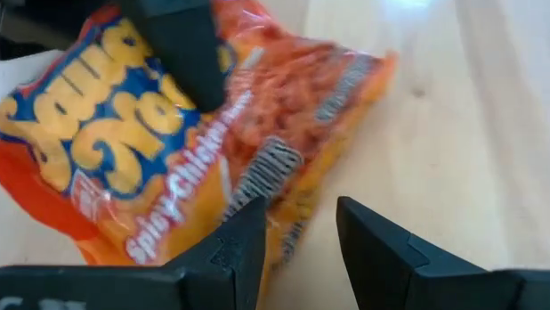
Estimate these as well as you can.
Measure the surface at (0, 209) to the surface at (345, 236), straight line. ~15.8 centimeters.
How far away from the viewer does the surface at (224, 242) sit? ~6.8 centimeters.
Roughly how far is the surface at (540, 72) from the surface at (436, 10) in the actual scene? ~7.0 centimeters.
How much more depth does the surface at (77, 256) have than the surface at (345, 236)? ~2.9 centimeters.
quick q: the surface at (0, 209) under 27 centimeters from the cam? Yes.
Please report the distance between the lens and the surface at (436, 10). ~18.7 centimeters.
I want to know how far the surface at (518, 247) is from the camera. ~11.8 centimeters.
Let me know the depth of the surface at (540, 72). ~16.0 centimeters.
